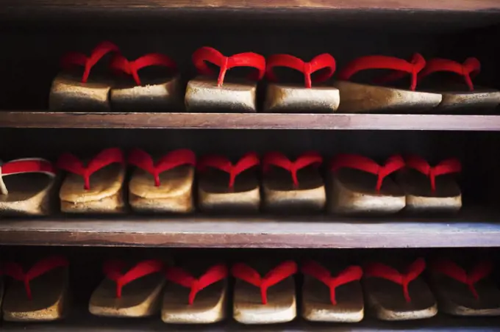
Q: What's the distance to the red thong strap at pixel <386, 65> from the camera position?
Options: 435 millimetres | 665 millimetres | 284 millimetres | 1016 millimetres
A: 1016 millimetres
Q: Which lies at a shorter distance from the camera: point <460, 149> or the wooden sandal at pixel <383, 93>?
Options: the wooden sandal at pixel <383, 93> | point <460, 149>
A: the wooden sandal at pixel <383, 93>
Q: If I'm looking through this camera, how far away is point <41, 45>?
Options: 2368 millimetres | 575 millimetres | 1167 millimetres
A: 1167 millimetres
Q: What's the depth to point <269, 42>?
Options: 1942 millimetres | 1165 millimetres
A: 1165 millimetres
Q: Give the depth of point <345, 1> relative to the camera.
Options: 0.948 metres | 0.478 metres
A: 0.948 metres
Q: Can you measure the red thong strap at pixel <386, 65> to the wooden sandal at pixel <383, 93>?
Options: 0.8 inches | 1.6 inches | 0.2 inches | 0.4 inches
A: 1.6 inches
